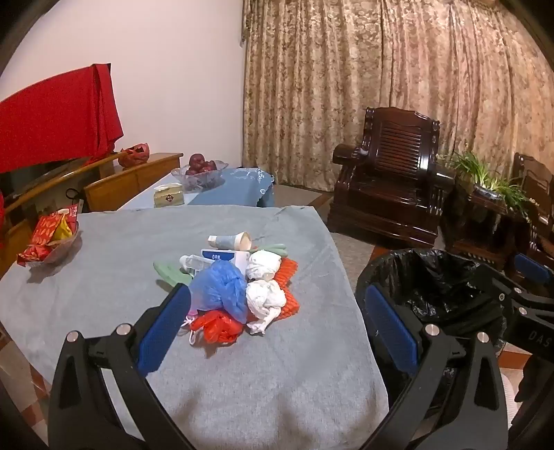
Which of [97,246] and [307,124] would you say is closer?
[97,246]

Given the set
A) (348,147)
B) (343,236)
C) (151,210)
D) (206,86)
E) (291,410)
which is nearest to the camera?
(291,410)

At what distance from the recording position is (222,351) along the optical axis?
0.872 feet

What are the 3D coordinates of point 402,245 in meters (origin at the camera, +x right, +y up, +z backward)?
(0.902, -0.131, -1.373)

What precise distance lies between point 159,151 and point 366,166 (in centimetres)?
191.2

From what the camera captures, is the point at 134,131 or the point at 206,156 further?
the point at 206,156

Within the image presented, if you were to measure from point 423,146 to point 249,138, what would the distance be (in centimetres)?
205.7

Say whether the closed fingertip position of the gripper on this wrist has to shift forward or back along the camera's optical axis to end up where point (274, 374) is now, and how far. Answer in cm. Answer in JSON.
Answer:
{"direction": "forward", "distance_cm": 10.5}

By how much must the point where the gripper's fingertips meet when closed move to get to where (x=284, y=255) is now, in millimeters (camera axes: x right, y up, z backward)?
(10, -15, -247)

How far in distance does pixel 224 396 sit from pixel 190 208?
1.978 ft

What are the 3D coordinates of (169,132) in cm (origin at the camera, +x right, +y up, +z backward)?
(-105.2, 91.4, -170.4)

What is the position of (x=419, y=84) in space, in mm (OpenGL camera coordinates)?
(1301, 1321, -1304)

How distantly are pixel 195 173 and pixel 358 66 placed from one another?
1893 millimetres

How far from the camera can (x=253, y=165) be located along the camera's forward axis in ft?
8.927

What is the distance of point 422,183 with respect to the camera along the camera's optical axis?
1470 mm

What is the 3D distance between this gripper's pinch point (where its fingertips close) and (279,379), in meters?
0.191

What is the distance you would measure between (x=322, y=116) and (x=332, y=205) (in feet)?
3.855

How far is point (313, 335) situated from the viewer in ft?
0.949

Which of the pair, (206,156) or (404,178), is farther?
(206,156)

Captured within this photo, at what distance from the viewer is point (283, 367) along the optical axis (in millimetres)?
245

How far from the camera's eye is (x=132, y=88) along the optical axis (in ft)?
3.906

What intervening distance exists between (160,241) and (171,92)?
1.824 metres

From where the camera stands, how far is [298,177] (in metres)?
2.474

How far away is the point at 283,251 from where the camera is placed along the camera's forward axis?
1.248ft

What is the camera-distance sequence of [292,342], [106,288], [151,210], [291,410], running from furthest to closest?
[151,210]
[106,288]
[292,342]
[291,410]

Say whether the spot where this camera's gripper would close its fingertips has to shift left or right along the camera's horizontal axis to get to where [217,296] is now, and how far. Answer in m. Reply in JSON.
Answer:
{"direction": "left", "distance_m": 0.088}

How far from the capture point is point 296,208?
671 millimetres
